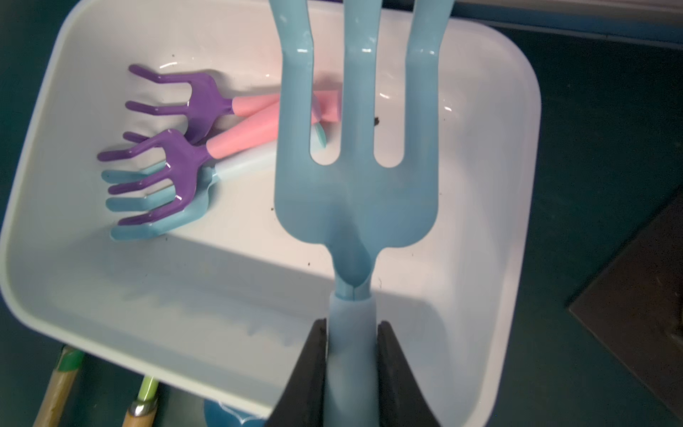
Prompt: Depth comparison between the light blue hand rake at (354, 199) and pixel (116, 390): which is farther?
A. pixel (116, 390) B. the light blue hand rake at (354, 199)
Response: A. pixel (116, 390)

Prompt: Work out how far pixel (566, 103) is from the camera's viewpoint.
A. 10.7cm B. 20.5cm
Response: B. 20.5cm

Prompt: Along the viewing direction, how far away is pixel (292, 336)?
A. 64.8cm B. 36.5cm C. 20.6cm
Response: C. 20.6cm

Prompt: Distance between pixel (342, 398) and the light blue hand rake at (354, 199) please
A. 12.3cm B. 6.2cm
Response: B. 6.2cm

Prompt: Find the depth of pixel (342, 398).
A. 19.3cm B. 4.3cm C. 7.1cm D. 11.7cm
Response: C. 7.1cm

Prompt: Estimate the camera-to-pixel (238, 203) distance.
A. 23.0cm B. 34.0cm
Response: A. 23.0cm

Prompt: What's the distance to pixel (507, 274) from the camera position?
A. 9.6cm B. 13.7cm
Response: B. 13.7cm

